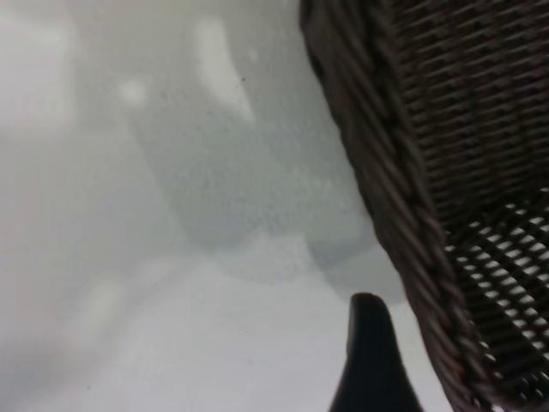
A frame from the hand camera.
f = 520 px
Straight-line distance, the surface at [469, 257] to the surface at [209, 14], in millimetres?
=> 170mm.
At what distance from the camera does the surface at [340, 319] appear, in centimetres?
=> 28.9cm.
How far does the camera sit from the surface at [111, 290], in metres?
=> 0.249m.
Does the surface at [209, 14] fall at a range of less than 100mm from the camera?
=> No.
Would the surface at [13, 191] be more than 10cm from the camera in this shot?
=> Yes.
